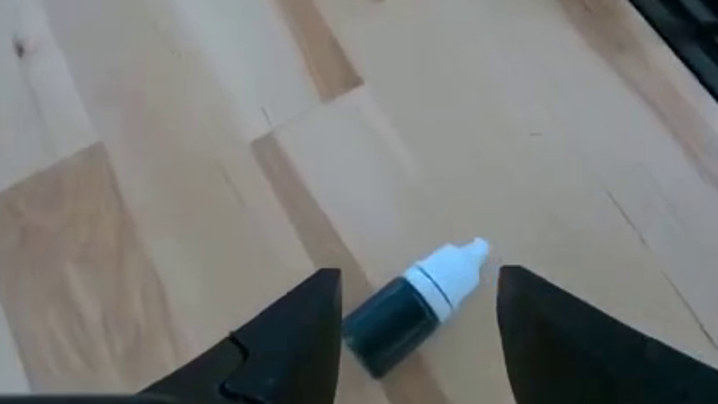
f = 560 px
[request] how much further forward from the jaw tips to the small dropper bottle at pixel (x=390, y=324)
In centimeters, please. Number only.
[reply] 3.2
